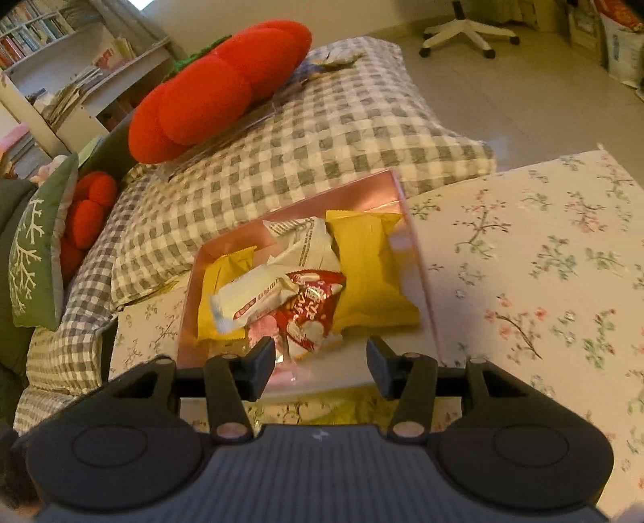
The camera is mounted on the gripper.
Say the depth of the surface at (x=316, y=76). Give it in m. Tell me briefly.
It's roughly 0.44 m from the lens.

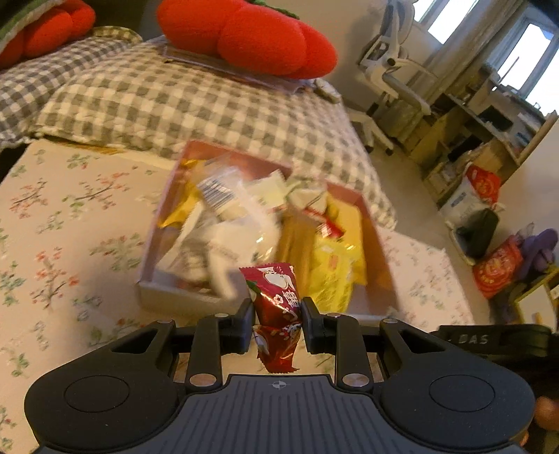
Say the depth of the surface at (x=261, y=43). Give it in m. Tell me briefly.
It's roughly 0.30 m from the lens.

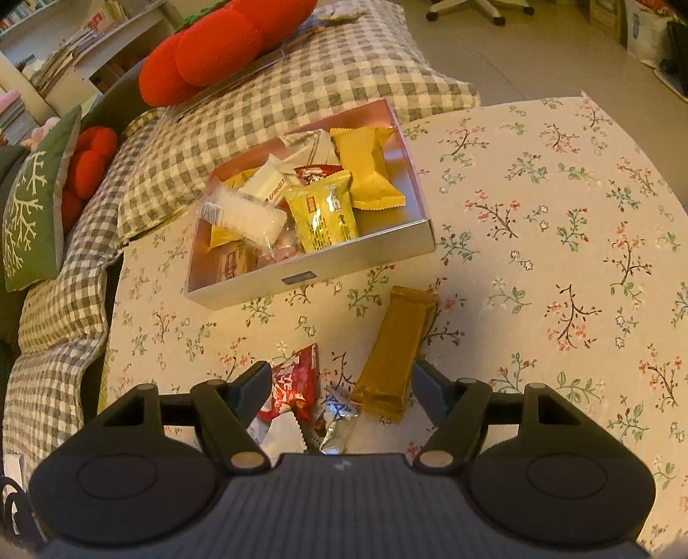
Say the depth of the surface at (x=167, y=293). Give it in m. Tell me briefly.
It's roughly 0.38 m from the lens.

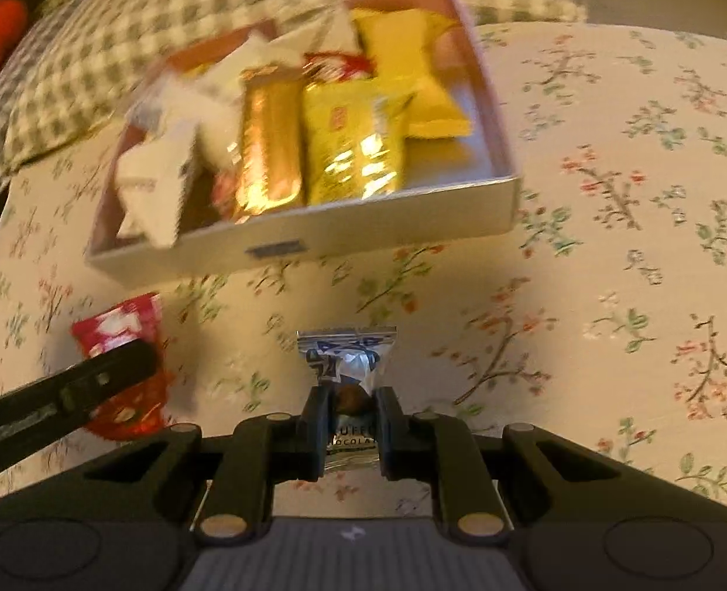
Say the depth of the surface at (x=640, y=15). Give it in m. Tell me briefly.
It's roughly 0.73 m from the lens.

